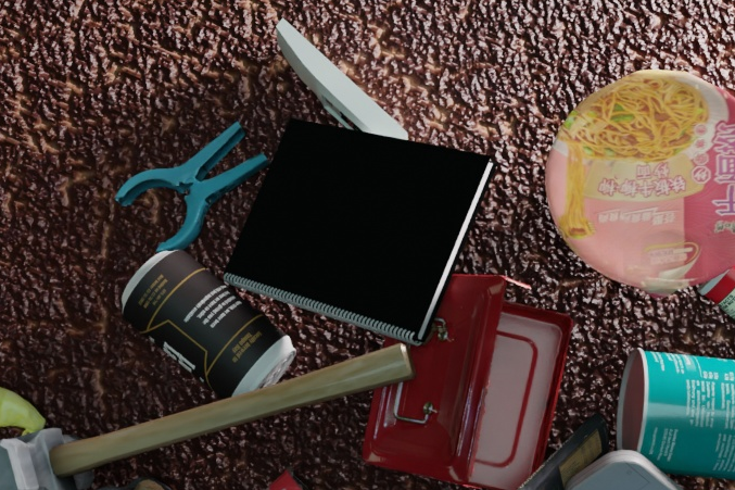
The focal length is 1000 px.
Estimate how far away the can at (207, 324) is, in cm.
79.3
